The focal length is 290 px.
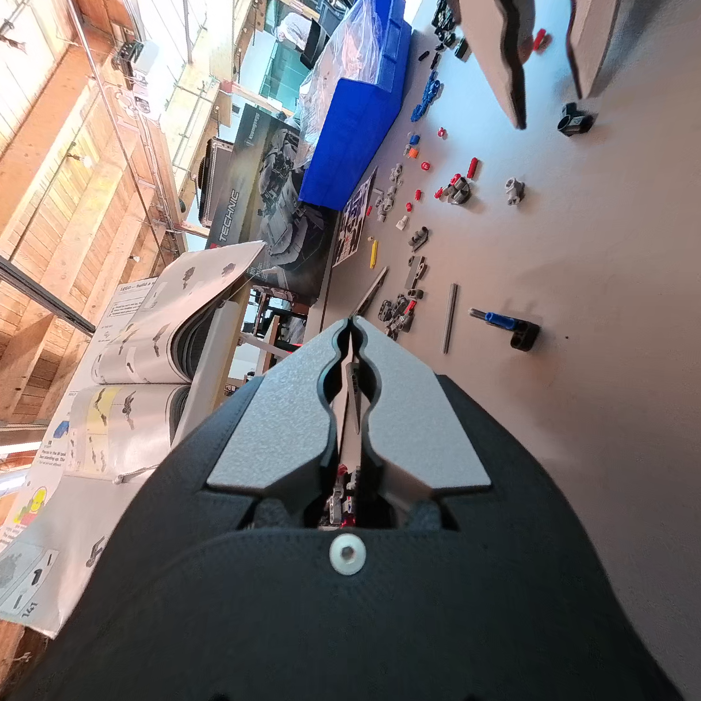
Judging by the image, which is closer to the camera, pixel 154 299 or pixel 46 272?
pixel 154 299

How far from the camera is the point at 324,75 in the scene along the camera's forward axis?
55.0 cm

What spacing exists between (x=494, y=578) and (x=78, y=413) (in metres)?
0.51

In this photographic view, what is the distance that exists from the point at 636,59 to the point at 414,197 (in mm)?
199

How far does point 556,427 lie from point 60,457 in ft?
1.86

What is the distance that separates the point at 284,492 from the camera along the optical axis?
6.5 cm

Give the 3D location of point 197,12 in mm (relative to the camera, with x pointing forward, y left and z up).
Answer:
(4691, 2437, 5390)

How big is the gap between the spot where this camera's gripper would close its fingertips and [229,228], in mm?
607

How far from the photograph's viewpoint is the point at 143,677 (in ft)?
0.12

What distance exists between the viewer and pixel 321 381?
0.09m

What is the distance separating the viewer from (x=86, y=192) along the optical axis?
4192 millimetres

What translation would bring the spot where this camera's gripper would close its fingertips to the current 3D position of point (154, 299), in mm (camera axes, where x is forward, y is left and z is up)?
(309, 307, 65)

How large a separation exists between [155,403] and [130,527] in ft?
1.07

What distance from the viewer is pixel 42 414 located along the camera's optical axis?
174.32 inches

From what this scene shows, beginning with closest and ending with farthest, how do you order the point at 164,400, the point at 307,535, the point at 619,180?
the point at 307,535 < the point at 619,180 < the point at 164,400

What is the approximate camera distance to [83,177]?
13.387 feet

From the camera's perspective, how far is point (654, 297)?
4.44 inches

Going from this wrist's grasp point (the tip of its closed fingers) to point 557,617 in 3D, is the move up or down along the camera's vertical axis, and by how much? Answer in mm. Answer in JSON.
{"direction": "down", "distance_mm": 54}

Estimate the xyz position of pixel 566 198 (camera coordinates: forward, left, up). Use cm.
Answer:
(15.7, -11.6, 8.1)

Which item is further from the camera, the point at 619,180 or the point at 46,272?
the point at 46,272

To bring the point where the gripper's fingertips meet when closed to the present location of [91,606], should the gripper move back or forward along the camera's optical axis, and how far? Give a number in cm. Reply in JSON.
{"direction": "back", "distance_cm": 10.5}

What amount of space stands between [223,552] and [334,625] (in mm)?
21

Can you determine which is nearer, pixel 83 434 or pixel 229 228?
pixel 83 434

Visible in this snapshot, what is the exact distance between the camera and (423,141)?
349 mm

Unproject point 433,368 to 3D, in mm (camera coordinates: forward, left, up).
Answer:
(229, -65, -14)

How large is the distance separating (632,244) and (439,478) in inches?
5.36

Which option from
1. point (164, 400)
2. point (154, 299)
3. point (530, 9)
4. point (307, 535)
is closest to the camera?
point (307, 535)
